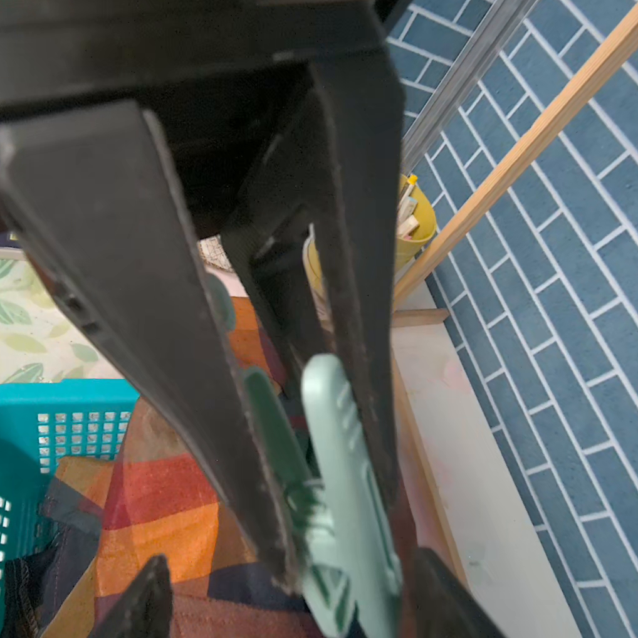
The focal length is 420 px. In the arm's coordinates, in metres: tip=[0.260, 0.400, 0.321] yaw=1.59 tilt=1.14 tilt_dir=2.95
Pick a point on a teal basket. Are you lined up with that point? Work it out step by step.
Teal basket: pixel (5, 435)
Where the gripper would land if it went straight down: (117, 627)
Error right in the image ≈ -0.102 m
Error up in the image ≈ 0.095 m
Image right, in the arm's axes = (cos(yaw), sin(yaw)) = (cos(1.59), sin(1.59)) = (-0.019, 1.000)
Image up, in the arm's axes = (-sin(yaw), cos(yaw)) = (-1.000, -0.019)
Move = error right * image right + error up * image up = -0.102 * (-0.019, 1.000) + 0.095 * (-1.000, -0.019) = (-0.093, -0.104) m
Target = tip + move = (0.260, 0.400) + (-0.093, -0.104) = (0.167, 0.296) m
Distance to move = sqrt((-0.093)^2 + (-0.104)^2) = 0.140 m
Lined up (within 0.02 m)? 0.140 >= 0.02, so no
